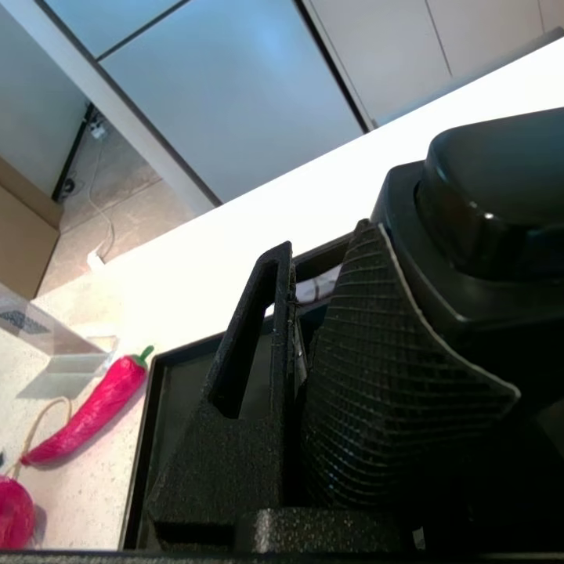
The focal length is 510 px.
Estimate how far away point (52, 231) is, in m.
3.043
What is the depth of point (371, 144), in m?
0.546
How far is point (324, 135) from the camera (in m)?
1.842
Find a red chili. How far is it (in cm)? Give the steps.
Location: (123, 378)
Endpoints: (41, 464), (151, 350)
Size in the image = sqrt((151 - 41)^2 + (464 - 350)^2) = 158 px
Real size: about 15.5 cm
Distance = focal length * real size / size in the image = 510 * 15.5 / 158 = 50.0 cm
